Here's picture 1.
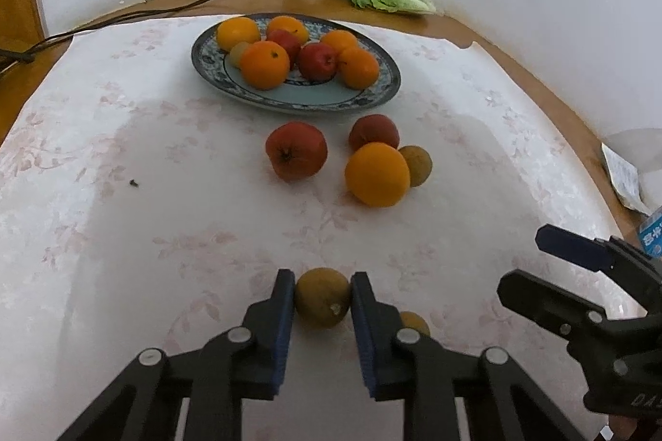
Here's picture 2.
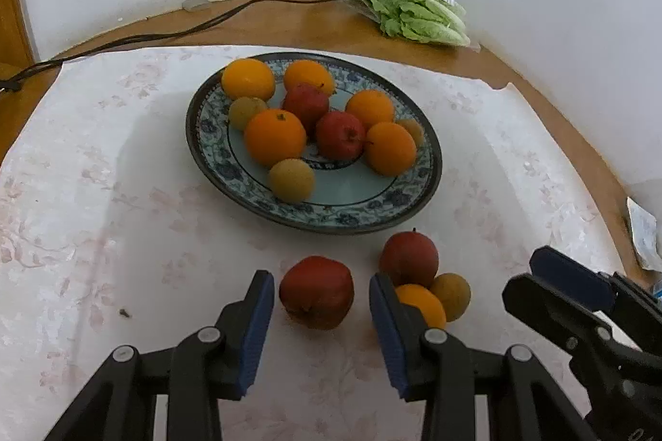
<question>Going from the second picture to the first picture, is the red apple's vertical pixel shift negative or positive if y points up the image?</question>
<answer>positive</answer>
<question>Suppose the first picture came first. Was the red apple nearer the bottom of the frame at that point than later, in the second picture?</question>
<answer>no</answer>
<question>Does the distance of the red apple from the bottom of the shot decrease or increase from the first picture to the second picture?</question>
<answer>decrease</answer>
